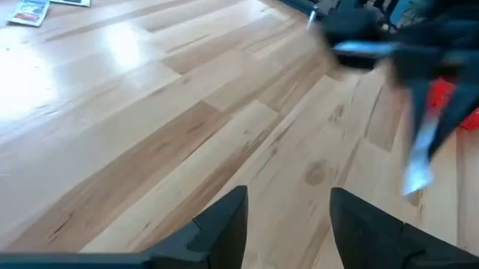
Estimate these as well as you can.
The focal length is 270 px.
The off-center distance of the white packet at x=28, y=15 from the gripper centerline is 30.4 cm to the left.
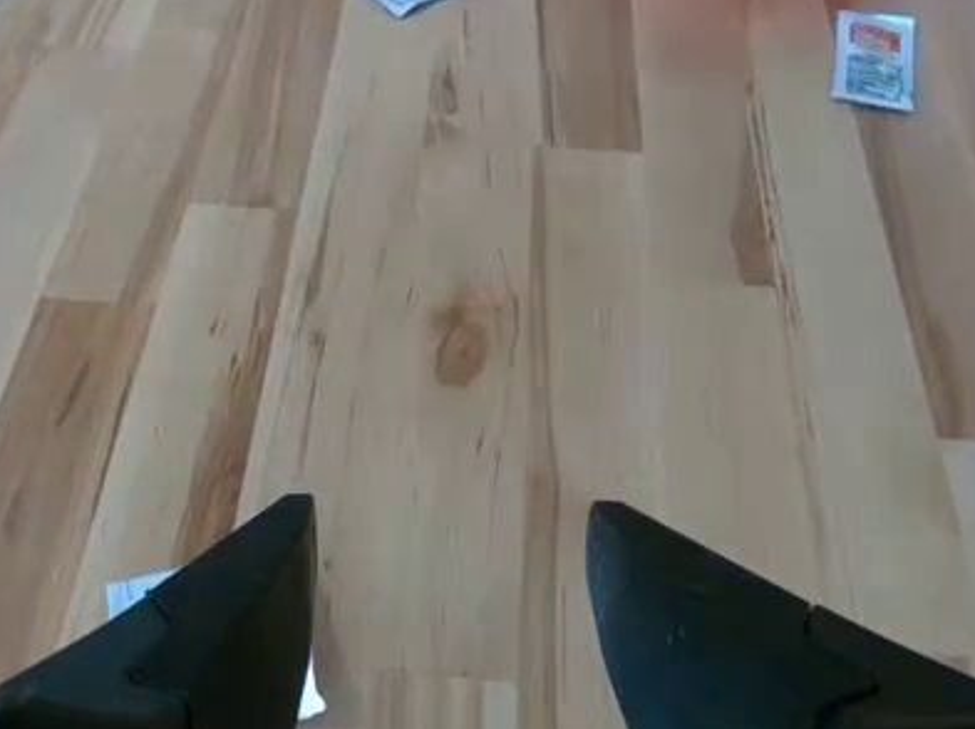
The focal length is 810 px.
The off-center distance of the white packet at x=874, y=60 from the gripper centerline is 19.9 cm to the right.
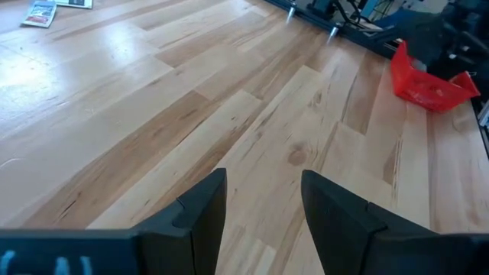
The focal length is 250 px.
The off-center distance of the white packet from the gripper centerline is 29.5 cm to the left.
